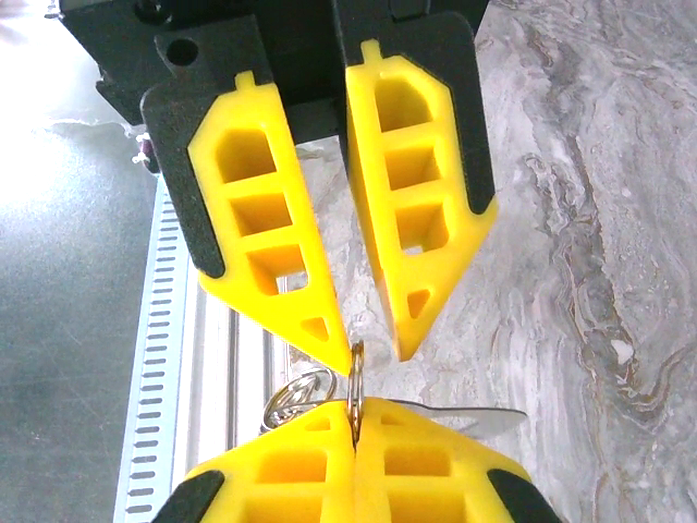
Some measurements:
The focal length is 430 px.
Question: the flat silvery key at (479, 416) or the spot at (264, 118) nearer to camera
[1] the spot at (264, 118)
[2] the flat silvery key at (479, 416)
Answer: [1]

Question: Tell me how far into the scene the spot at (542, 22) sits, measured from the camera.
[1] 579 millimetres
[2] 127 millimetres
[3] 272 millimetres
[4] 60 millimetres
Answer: [1]

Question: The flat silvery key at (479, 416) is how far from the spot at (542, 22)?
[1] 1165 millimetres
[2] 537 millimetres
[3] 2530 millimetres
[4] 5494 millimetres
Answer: [2]

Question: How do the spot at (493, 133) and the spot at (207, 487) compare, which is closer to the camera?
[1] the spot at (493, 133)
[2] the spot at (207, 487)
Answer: [2]

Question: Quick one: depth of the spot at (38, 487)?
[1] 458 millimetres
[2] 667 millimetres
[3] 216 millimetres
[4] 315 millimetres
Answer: [4]

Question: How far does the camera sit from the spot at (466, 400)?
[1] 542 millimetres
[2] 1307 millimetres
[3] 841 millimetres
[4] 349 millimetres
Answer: [4]

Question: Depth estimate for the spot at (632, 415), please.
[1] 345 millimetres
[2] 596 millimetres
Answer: [1]

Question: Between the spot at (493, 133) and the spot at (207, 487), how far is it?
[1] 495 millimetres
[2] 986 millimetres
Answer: [1]

